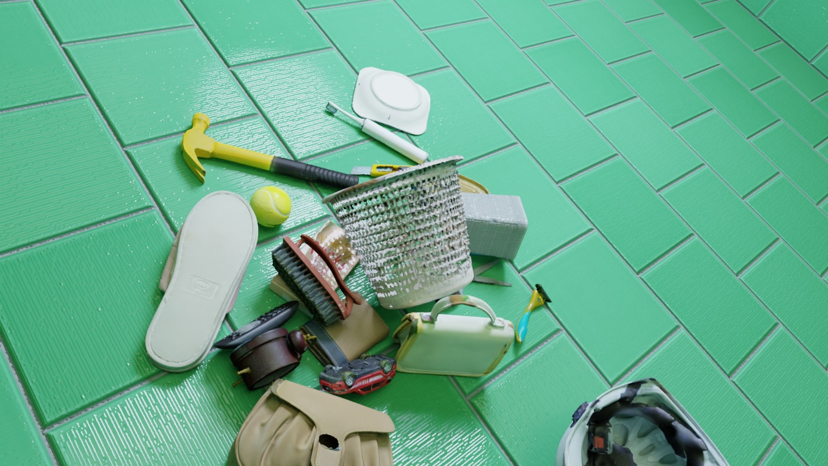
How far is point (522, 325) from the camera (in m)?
1.009
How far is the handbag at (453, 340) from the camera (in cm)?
86.8
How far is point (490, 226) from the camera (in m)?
1.003
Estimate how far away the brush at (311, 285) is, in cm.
86.6
